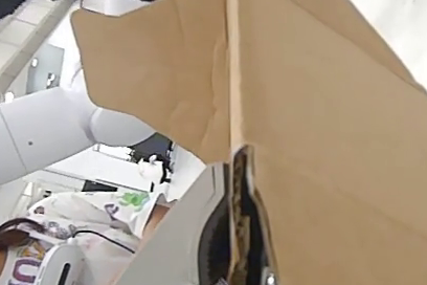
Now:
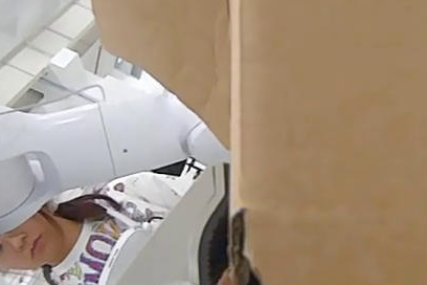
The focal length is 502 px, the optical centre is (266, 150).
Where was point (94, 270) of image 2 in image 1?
out of view
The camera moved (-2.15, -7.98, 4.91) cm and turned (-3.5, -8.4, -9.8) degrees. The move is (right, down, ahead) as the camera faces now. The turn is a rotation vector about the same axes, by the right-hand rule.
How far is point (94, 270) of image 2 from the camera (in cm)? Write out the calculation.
In image 1: out of view, so can't triangulate
Depth ≈ 97.7 cm
